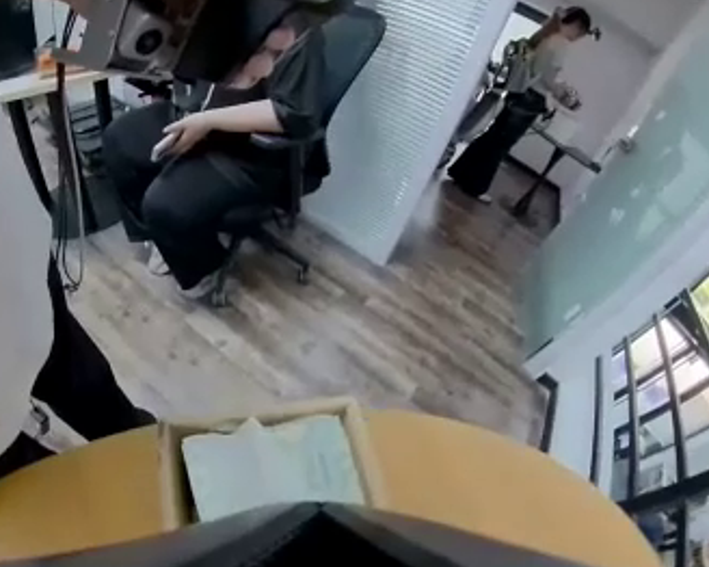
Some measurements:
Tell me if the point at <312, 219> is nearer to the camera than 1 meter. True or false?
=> false
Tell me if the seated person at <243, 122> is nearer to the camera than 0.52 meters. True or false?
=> false
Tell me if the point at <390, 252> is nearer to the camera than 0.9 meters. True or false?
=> false
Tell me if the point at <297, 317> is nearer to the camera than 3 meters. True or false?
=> true
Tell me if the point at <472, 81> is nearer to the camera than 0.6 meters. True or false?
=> false
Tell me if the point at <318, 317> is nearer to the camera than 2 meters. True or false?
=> true
